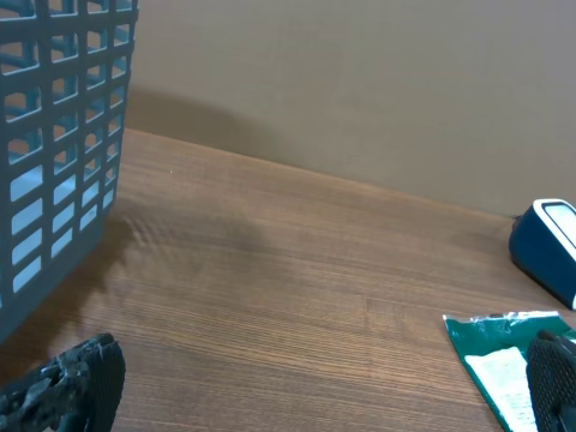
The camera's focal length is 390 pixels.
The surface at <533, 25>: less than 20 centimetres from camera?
No
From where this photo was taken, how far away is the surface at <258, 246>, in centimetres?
42.3 centimetres
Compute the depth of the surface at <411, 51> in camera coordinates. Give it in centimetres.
52.5 centimetres
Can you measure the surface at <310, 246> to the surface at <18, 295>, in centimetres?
26.6 centimetres
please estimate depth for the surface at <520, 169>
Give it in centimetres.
59.0 centimetres
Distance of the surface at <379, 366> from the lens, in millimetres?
313 millimetres
